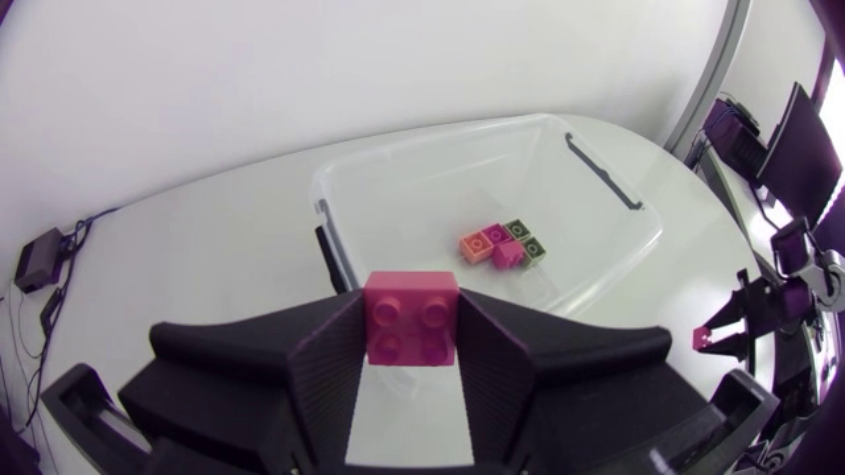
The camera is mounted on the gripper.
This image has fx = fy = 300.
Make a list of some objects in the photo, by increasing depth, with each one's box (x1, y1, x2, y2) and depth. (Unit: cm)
1. clear plastic bin: [312, 115, 661, 315]; 29.7 cm
2. green toy brick: [522, 238, 547, 268]; 37.1 cm
3. green toy brick: [503, 219, 531, 241]; 39.2 cm

